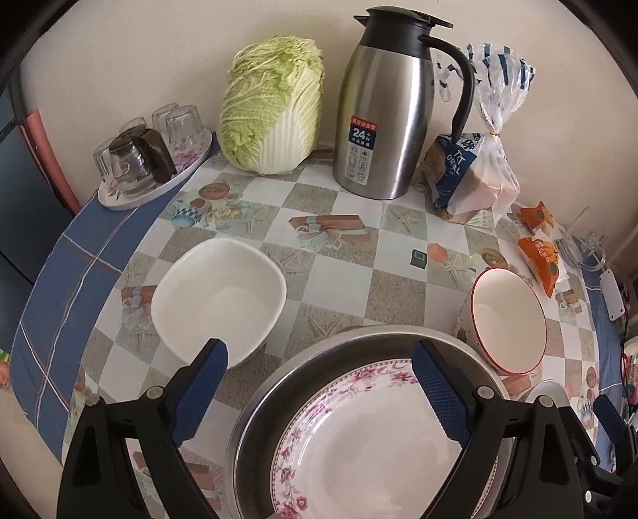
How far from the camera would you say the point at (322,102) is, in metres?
0.274 m
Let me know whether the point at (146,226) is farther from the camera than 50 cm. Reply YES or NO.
NO
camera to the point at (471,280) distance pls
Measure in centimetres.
26.8 cm
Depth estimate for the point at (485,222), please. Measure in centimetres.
30.3 cm
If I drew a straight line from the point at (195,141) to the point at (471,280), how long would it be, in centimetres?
52.8 cm
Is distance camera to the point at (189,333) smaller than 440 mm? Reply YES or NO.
YES
